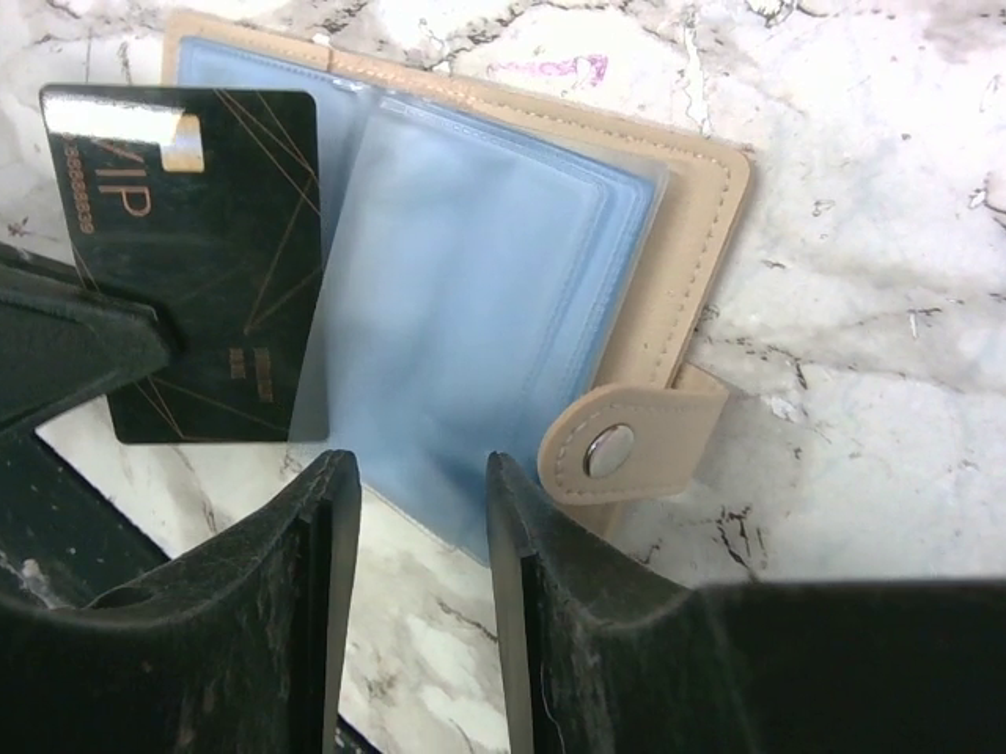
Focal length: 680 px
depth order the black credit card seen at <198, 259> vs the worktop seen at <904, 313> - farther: the black credit card
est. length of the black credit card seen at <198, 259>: 3.2 inches
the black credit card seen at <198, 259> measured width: 2.1 inches
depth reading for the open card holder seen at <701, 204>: 5.2 inches
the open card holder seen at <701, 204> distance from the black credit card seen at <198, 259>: 4.1 inches
